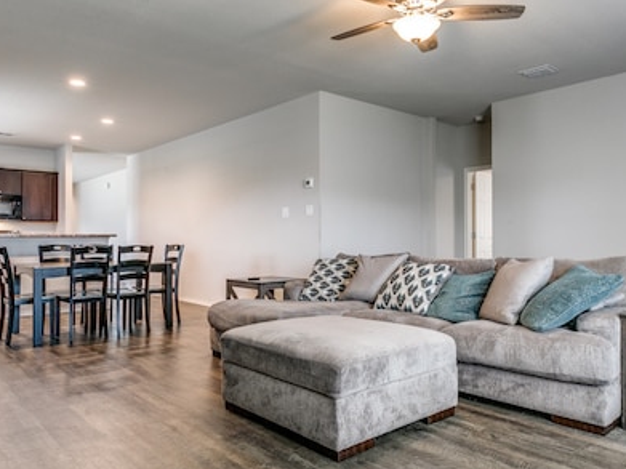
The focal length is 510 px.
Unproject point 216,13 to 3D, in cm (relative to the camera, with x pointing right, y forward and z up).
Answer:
(-69, 356, 158)

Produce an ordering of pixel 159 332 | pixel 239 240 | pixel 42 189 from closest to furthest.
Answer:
pixel 159 332
pixel 239 240
pixel 42 189

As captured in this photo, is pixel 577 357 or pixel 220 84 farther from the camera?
pixel 220 84

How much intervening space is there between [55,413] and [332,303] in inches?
84.8

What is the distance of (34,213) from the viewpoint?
8.72 m

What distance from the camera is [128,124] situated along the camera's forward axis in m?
6.89

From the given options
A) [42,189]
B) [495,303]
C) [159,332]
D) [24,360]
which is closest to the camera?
[495,303]

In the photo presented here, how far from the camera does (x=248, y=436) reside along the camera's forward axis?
2522mm

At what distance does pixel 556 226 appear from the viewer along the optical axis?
18.5 feet

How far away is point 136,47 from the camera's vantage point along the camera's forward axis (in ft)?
13.7

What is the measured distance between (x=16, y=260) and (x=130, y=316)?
5.49 ft

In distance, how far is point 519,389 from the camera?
287cm

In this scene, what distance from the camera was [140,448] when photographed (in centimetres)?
234

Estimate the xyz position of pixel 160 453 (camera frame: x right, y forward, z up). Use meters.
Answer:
(-0.70, 2.29, -1.00)

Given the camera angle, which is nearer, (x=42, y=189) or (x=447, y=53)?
(x=447, y=53)

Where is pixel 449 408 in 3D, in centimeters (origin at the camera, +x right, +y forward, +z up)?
(73, 280, -94)

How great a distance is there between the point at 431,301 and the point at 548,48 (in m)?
2.48

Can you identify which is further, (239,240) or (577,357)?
(239,240)

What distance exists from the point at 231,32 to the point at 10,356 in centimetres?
320

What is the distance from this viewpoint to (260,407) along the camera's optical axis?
104 inches

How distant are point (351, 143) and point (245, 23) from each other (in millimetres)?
2483

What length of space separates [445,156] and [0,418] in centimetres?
637

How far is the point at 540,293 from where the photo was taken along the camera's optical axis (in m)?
3.09
